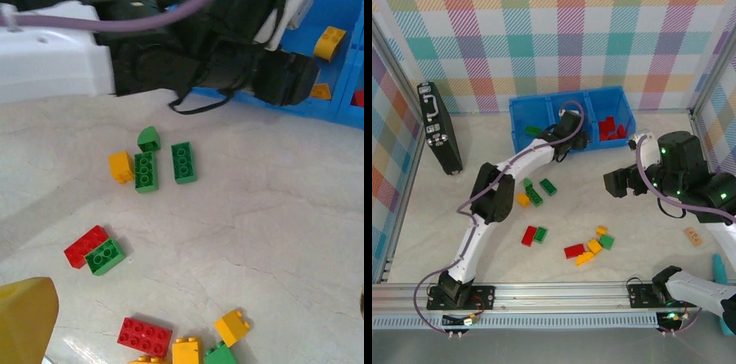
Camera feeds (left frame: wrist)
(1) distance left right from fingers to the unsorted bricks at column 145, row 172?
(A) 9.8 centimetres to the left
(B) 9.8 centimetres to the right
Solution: A
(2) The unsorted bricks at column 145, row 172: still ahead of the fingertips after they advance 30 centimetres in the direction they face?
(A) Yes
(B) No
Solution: A
